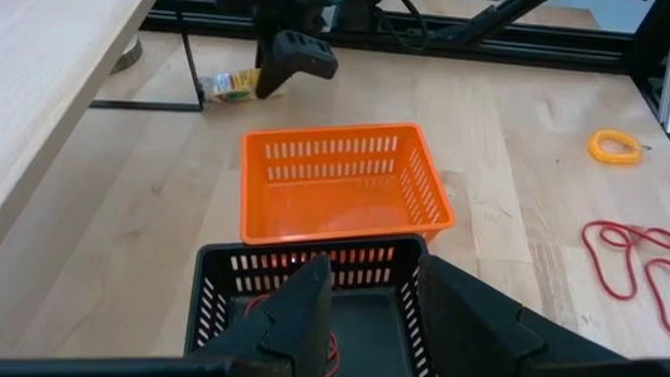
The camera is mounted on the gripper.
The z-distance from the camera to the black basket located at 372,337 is 29 cm.
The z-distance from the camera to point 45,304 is 30 cm.
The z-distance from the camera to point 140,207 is 36 cm.
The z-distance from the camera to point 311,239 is 28 cm.
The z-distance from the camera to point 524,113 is 47 cm.
